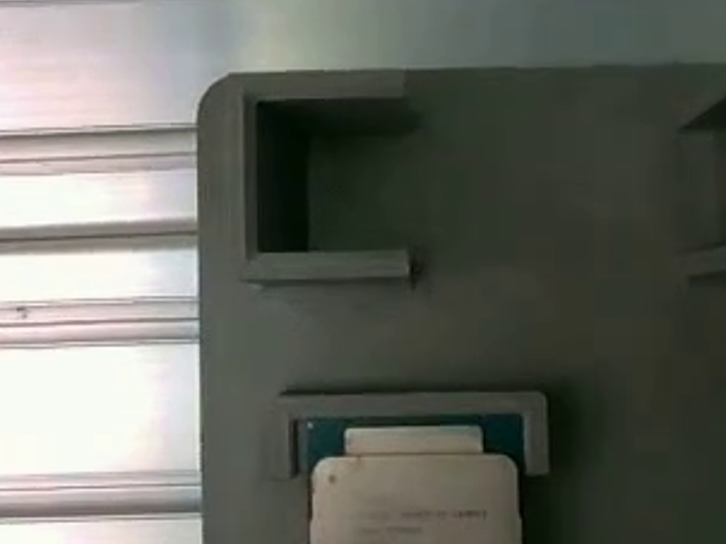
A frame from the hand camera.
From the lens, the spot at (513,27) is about 22 cm away.
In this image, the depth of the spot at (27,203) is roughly 22 cm.
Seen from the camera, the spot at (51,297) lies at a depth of 22 cm.
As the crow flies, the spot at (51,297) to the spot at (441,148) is 10 cm.
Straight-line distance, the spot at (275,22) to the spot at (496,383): 10 cm.
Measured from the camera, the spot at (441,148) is 21 cm away.
